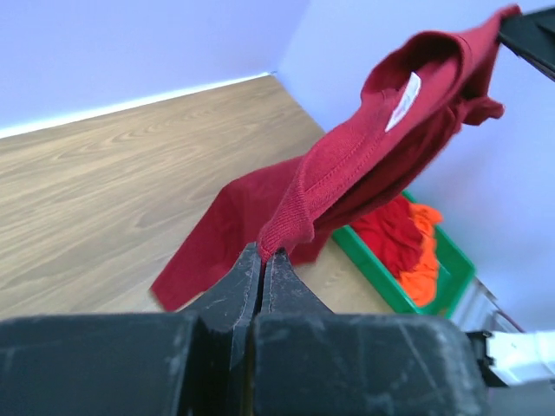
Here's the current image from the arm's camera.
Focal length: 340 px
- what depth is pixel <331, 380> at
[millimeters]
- It's 30 mm away.
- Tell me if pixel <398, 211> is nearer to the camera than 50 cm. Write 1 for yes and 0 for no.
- 0
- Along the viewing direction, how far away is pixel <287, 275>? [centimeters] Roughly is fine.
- Close to 10 cm.
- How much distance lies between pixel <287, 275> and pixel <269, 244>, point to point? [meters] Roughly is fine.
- 0.03 m
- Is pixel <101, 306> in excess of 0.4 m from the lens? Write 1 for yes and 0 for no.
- 1
